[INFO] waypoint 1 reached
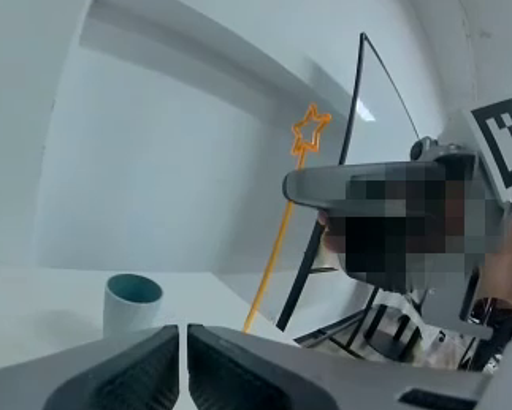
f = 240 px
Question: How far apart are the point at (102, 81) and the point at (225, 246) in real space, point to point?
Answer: 29.2 inches

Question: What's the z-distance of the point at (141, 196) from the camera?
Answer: 26.7 inches

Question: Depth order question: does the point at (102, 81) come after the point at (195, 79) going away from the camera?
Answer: no

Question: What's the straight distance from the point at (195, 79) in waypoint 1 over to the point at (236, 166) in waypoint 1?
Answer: 13.7 inches

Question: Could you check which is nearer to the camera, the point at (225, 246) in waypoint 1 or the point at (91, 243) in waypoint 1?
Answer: the point at (91, 243) in waypoint 1

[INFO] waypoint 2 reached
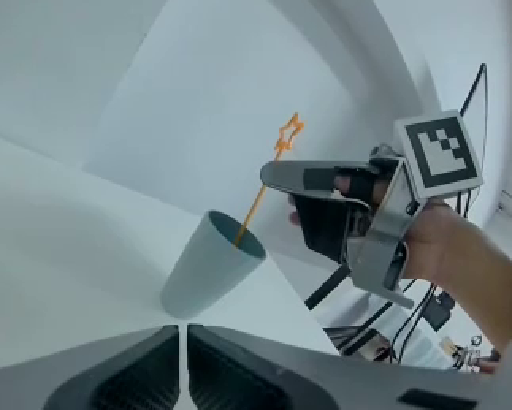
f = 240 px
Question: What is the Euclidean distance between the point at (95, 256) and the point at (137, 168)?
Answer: 16.6 inches

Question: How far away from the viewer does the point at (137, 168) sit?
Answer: 23.2 inches

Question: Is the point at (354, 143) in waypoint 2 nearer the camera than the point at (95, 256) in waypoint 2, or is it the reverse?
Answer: the point at (95, 256) in waypoint 2

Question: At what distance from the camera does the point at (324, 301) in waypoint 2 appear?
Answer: 68.2 inches

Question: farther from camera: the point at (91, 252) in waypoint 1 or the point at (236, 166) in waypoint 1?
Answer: the point at (236, 166) in waypoint 1

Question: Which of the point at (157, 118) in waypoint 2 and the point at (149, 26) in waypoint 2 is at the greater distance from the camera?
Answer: the point at (157, 118) in waypoint 2

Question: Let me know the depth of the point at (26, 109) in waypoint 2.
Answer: 10.2 inches

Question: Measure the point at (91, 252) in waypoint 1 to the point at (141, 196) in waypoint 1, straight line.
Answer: 9.4 inches

